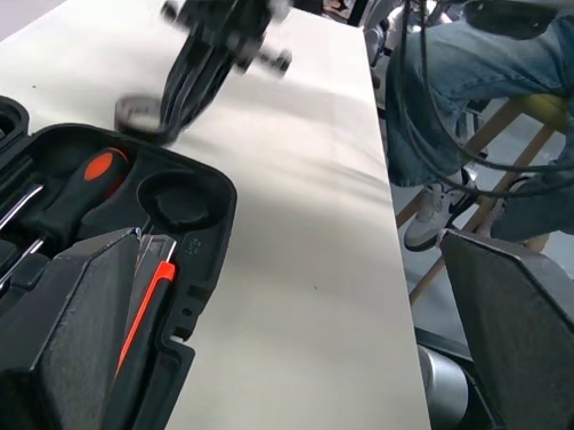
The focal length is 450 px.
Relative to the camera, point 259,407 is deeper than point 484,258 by 12.8 cm.
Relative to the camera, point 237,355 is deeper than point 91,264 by 16.0 cm.
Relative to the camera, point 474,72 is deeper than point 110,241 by 84.2 cm.
